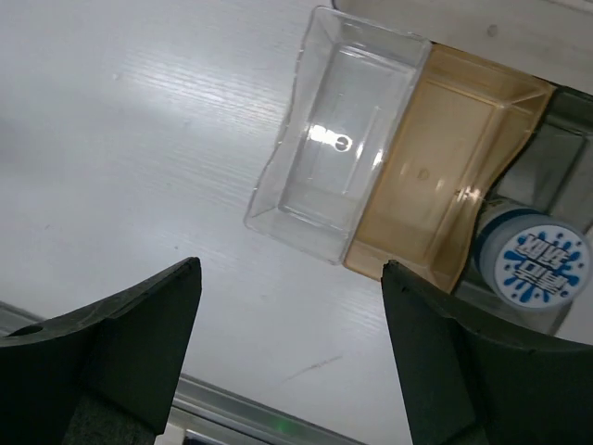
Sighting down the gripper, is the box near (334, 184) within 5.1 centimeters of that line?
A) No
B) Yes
A
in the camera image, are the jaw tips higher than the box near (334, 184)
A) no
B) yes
A
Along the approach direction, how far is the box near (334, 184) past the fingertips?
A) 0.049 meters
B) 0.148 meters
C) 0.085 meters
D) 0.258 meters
B
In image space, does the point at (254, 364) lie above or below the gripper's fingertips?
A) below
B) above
A
